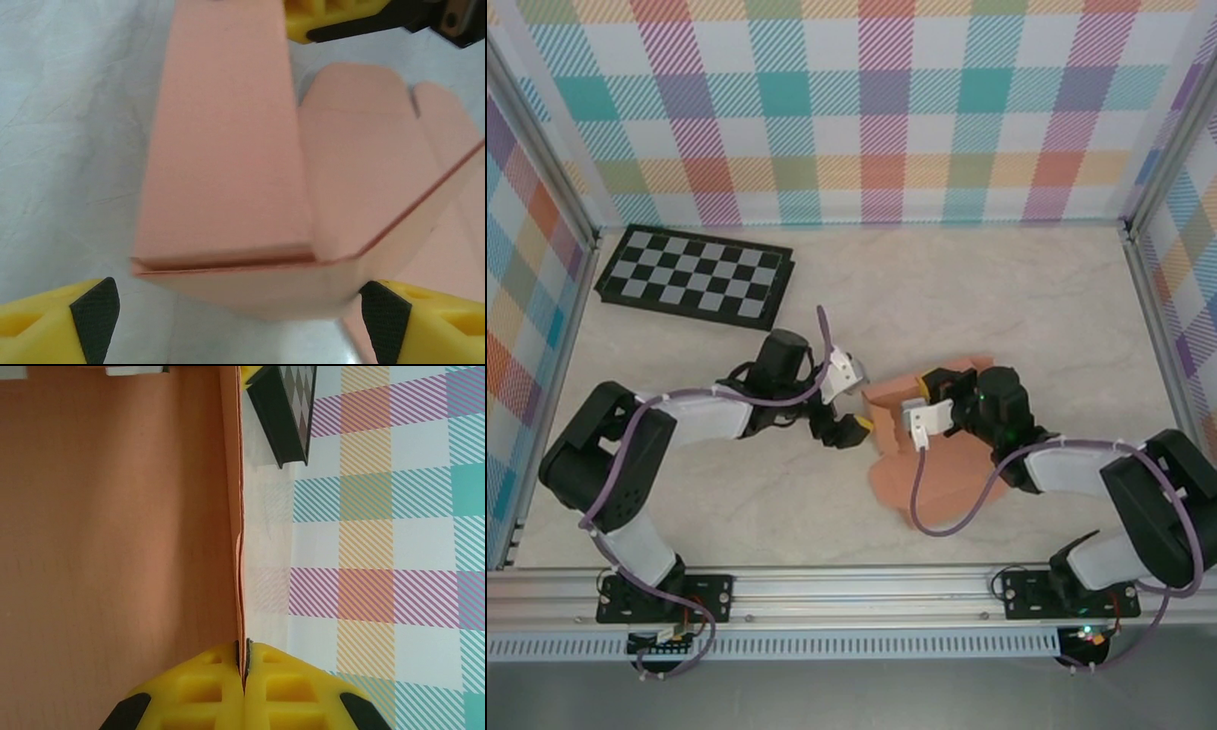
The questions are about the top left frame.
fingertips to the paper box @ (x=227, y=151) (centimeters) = 5
